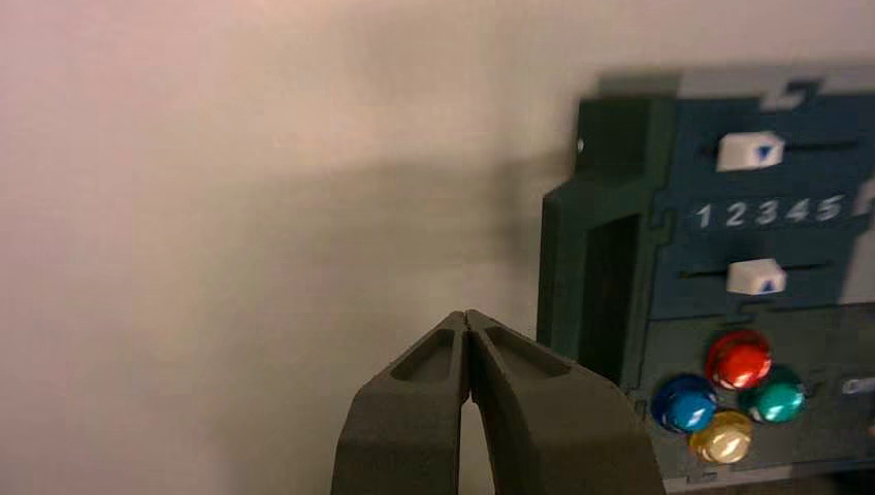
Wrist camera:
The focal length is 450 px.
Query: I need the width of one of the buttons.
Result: 3 centimetres.
